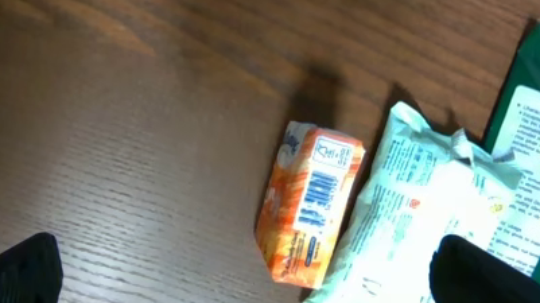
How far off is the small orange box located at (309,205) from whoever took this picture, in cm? Close to 20.3cm.
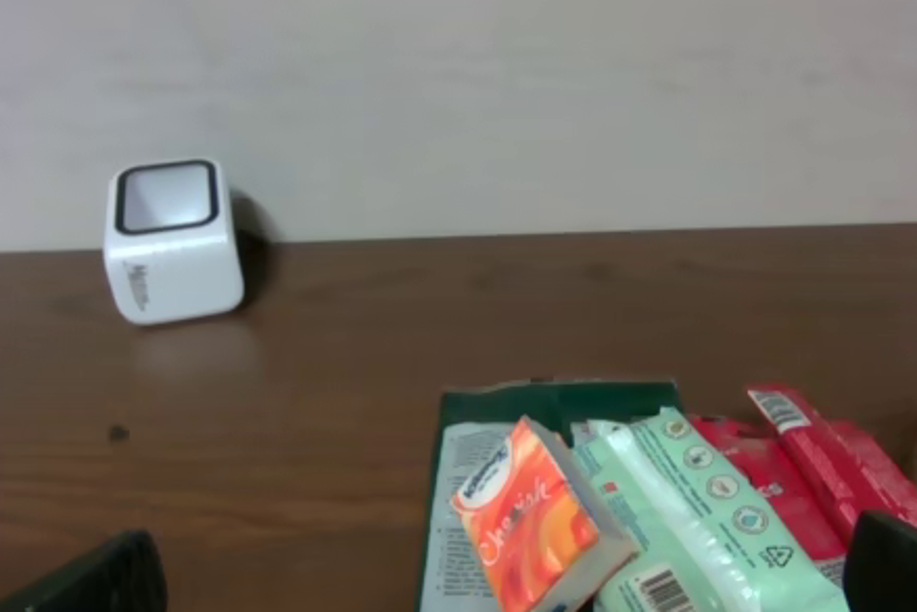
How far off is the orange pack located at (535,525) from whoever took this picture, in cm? Close to 25.4cm.
